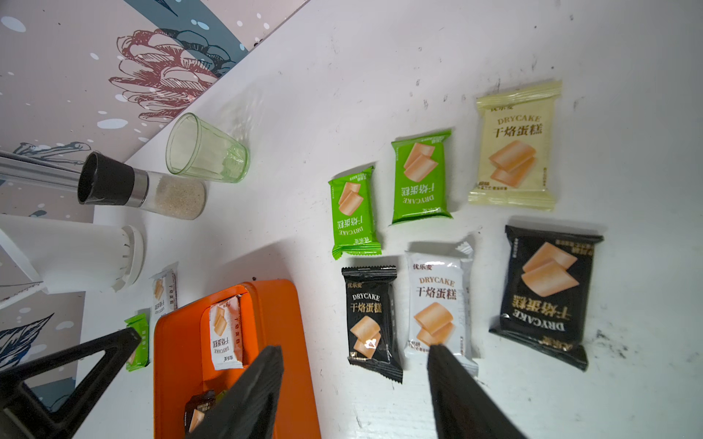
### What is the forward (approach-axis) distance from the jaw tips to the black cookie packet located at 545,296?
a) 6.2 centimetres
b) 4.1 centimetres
a) 6.2 centimetres

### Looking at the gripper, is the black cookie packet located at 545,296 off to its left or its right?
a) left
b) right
b) right

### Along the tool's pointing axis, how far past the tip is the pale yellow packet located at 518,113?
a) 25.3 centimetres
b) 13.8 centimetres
b) 13.8 centimetres

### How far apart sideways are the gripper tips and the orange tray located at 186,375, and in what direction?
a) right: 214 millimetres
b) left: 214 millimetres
b) left: 214 millimetres

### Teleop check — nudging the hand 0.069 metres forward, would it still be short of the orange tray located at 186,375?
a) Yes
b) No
a) Yes

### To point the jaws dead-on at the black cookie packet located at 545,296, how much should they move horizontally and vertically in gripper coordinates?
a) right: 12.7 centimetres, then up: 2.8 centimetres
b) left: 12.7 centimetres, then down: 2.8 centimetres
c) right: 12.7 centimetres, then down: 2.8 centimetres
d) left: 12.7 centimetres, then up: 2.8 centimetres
c) right: 12.7 centimetres, then down: 2.8 centimetres

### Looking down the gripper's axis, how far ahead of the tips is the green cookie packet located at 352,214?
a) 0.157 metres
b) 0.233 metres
a) 0.157 metres

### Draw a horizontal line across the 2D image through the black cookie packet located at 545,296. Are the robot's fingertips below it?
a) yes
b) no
a) yes

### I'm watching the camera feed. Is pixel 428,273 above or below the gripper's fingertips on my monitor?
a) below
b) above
b) above

